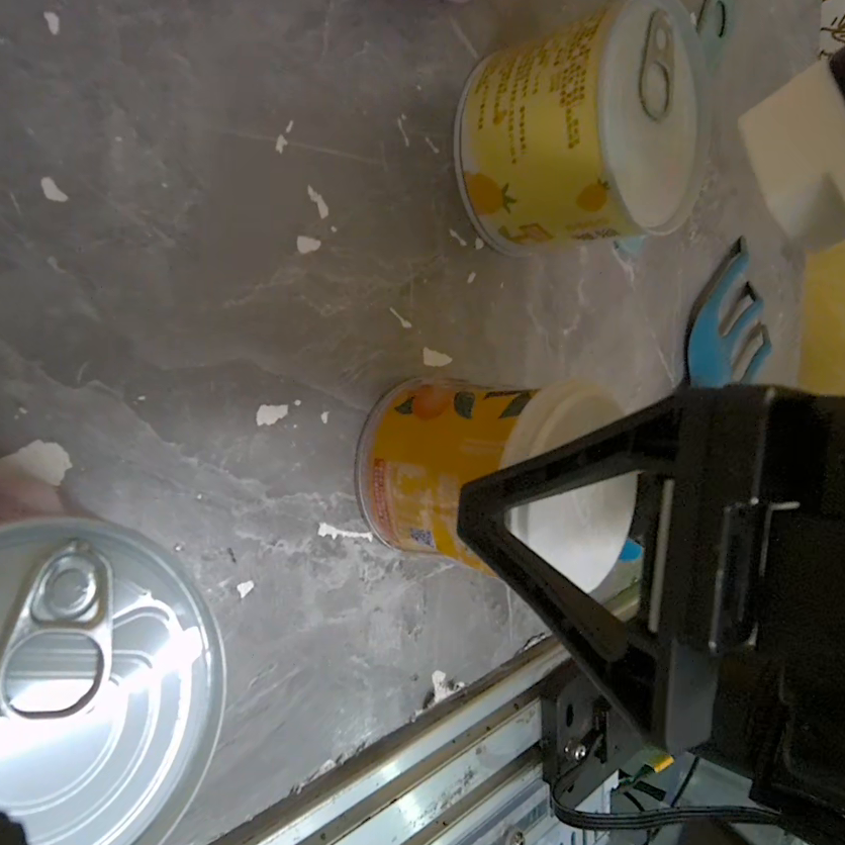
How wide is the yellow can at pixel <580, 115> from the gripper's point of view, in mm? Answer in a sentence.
Measured across, the yellow can at pixel <580, 115> comes to 91 millimeters.
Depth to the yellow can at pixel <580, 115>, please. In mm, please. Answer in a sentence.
The yellow can at pixel <580, 115> has a depth from the camera of 222 millimeters.
